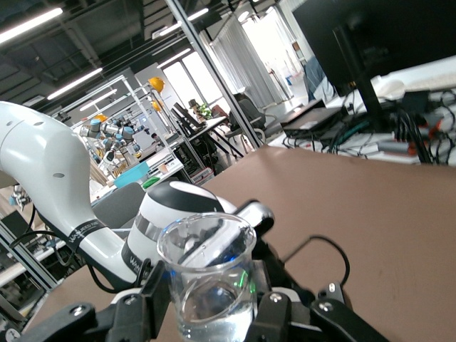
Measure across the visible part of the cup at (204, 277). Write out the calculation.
True size ≈ 4.3 cm
Edge pixels: (169, 277), (252, 277)
Size in pixels = 252 − 169 = 83 px
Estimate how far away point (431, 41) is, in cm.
65.8
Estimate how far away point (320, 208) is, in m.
0.64
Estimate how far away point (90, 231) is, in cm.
35.1
